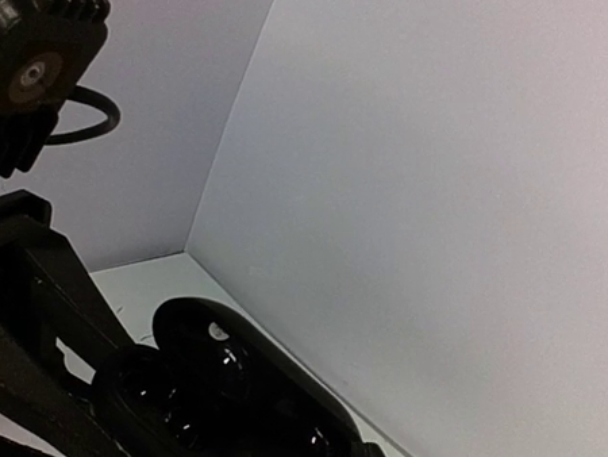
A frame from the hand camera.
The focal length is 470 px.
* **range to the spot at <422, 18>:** 52.8 centimeters.
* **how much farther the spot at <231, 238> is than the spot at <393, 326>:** 16.1 centimeters.
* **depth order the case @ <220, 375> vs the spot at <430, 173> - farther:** The spot at <430, 173>.
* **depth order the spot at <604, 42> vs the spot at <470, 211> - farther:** The spot at <470, 211>.
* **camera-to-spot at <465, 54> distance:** 50.4 centimeters.
